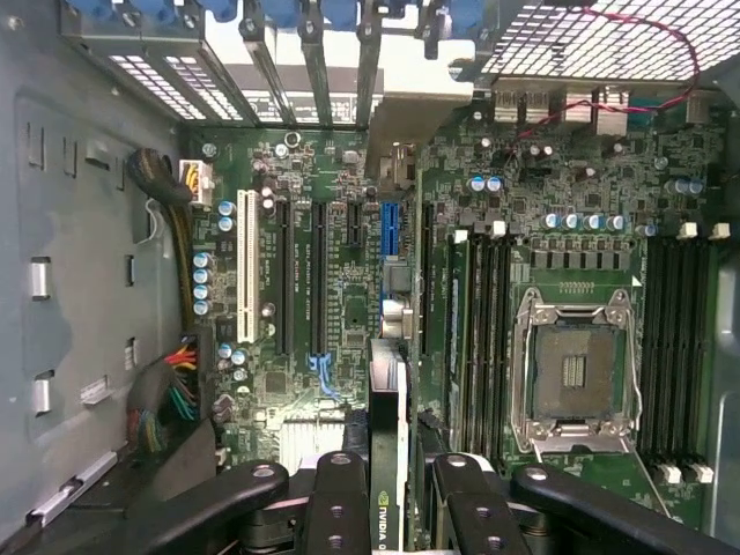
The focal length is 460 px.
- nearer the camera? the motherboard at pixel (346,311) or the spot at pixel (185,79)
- The spot at pixel (185,79).
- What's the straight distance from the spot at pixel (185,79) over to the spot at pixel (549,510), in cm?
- 20.1 cm.
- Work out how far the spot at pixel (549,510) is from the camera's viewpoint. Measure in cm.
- 9.2 cm.
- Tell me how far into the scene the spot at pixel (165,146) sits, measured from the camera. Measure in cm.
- 24.3 cm.
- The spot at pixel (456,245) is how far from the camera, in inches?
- 10.6 in.
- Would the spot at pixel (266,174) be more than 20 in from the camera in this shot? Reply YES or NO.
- NO.
